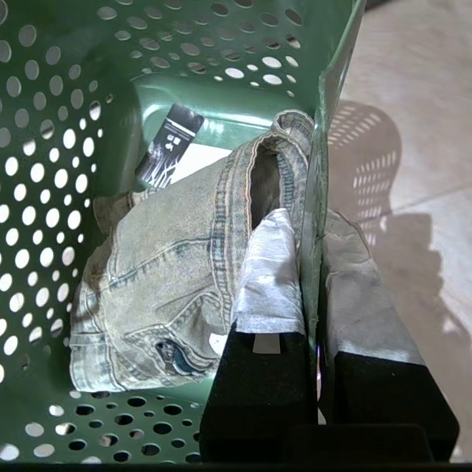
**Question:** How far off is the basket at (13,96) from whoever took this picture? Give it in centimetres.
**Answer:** Approximately 24.3 centimetres.

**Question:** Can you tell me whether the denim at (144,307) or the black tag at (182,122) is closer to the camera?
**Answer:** Pretty sure it's the denim.

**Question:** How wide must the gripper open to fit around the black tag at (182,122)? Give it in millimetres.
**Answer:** Around 30 millimetres, I'd say.

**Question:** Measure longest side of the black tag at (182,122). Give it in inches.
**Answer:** My estimate is 3.1 inches.

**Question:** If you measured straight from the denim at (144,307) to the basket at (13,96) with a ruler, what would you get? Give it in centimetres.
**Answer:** Roughly 14.6 centimetres in a straight line.

